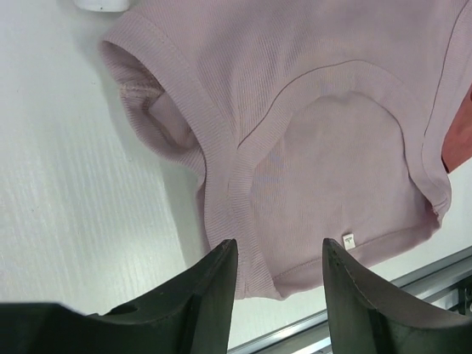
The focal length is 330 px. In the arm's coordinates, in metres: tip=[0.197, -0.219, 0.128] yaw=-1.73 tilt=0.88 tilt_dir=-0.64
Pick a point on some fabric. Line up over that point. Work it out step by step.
Fabric: pixel (309, 111)
Going straight down, the gripper lands at: (218, 220)
Offset right in the picture ~ 0.078 m
Offset up in the picture ~ 0.077 m
Picture right, in the arm's axes = (cos(yaw), sin(yaw)) = (cos(-1.73), sin(-1.73)) = (-0.159, -0.987)
Picture up, in the arm's axes = (-sin(yaw), cos(yaw)) = (0.987, -0.159)
Move = offset right * picture right + offset up * picture up = 0.078 * (-0.159, -0.987) + 0.077 * (0.987, -0.159) = (0.064, -0.089) m
Goal = tip + move = (0.197, -0.219) + (0.064, -0.089) = (0.261, -0.308) m
Distance to move = sqrt(0.064**2 + (-0.089)**2) = 0.110 m
Lined up to begin with (within 0.02 m)? 0.110 >= 0.02, so no
